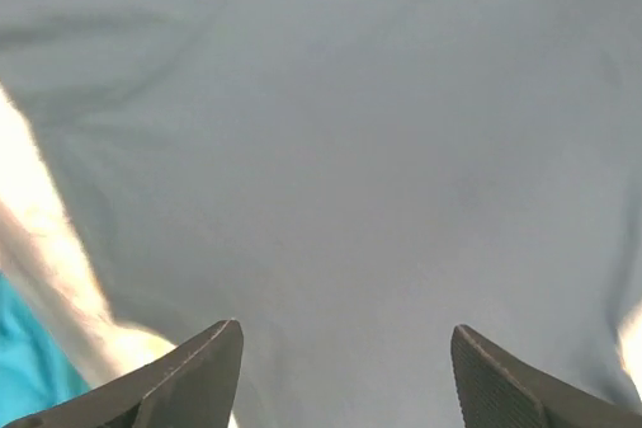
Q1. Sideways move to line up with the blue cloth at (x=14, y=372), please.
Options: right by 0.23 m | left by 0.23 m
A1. left by 0.23 m

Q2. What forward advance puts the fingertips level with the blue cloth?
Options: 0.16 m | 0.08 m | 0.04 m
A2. 0.08 m

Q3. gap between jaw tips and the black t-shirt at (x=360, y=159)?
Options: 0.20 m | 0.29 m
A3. 0.29 m

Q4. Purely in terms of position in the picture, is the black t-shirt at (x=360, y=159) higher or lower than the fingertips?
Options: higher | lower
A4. higher

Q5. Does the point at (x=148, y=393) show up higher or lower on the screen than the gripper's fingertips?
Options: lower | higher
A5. lower

